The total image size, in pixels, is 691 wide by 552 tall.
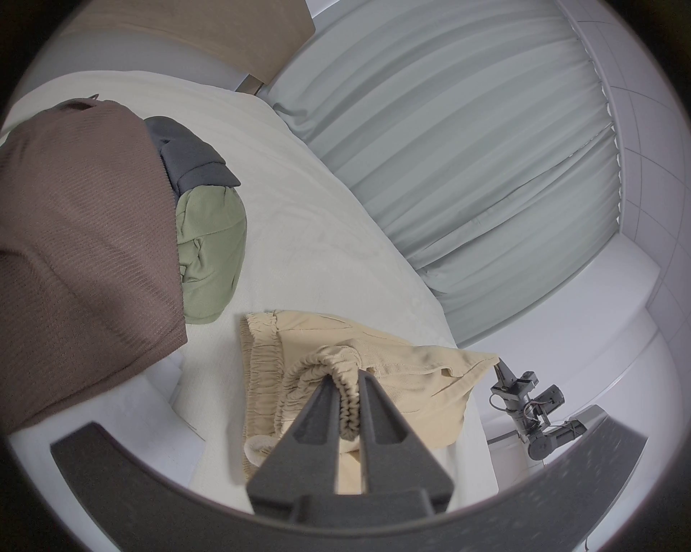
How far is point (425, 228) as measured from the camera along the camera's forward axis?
3.853 feet

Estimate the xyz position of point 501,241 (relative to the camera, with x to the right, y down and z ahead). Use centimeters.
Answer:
(113.8, -25.8, 110.6)

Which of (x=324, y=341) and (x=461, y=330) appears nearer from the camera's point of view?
(x=324, y=341)

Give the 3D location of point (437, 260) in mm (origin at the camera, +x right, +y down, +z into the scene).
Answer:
(698, -126, 1327)

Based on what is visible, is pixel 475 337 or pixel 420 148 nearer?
pixel 420 148

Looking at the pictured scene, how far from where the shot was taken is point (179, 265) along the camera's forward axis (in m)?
0.109

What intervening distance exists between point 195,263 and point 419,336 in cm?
59.2

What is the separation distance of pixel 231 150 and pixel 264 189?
0.108 meters

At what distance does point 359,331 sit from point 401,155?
1.018 metres

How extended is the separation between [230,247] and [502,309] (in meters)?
2.173

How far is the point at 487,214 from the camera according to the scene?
1.010 meters

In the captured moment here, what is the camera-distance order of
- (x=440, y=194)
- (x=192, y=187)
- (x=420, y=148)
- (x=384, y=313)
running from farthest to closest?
(x=440, y=194) > (x=420, y=148) > (x=384, y=313) > (x=192, y=187)

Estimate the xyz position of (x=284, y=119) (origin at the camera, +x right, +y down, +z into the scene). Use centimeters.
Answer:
(-31.3, -81.2, 75.9)

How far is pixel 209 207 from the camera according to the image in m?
0.139

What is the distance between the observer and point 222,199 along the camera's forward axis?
0.524 ft

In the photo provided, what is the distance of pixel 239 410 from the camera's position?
0.376 ft

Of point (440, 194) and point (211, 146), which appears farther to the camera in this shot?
point (440, 194)

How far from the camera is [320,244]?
0.361 m

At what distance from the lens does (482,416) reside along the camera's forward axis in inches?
55.49

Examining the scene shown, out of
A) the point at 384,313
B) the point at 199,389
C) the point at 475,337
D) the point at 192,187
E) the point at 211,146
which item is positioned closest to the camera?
the point at 199,389

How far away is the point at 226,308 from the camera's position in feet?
0.513

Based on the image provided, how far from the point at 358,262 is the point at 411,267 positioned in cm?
92.4

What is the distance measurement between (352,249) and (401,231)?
0.830m
